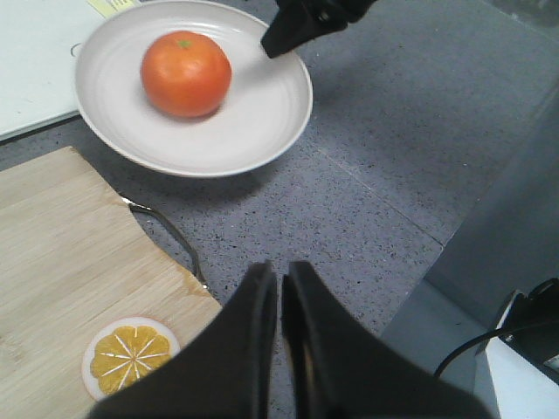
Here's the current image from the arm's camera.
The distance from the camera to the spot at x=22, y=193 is 33 cm.
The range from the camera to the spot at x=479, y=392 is 46 cm.
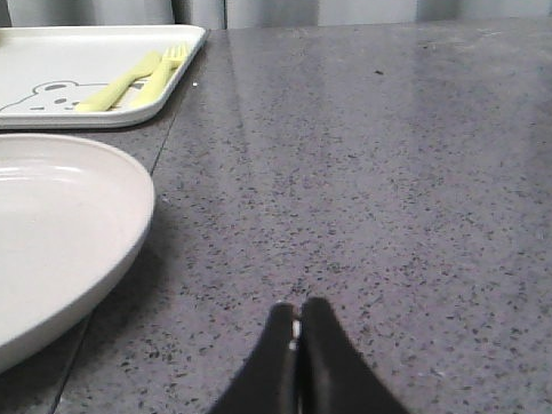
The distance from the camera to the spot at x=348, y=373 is 8 cm.
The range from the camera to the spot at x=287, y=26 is 66 cm.
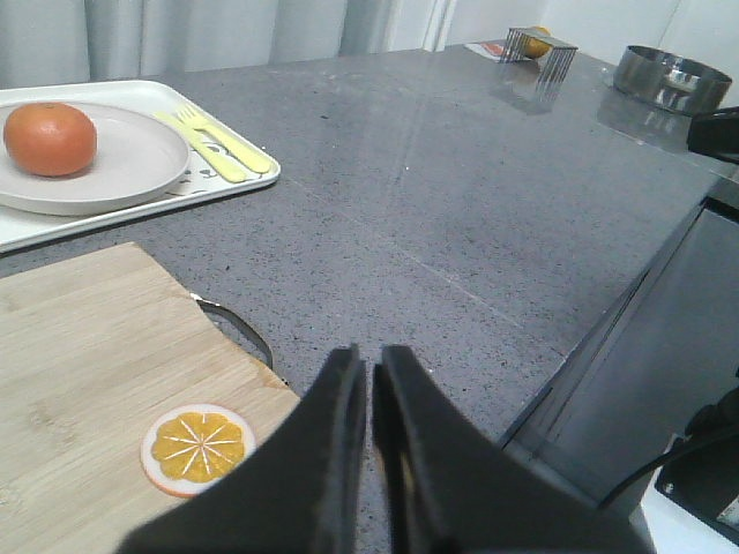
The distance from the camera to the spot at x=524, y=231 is 64 cm.
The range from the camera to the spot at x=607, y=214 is 72 cm.
